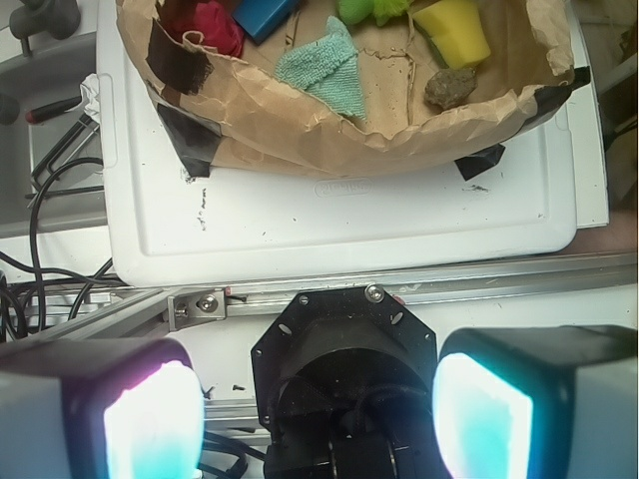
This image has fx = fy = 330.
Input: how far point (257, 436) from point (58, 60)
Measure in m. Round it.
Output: about 0.45 m
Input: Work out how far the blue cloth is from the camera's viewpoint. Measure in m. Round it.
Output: about 0.25 m
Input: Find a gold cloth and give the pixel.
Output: I don't see a gold cloth.
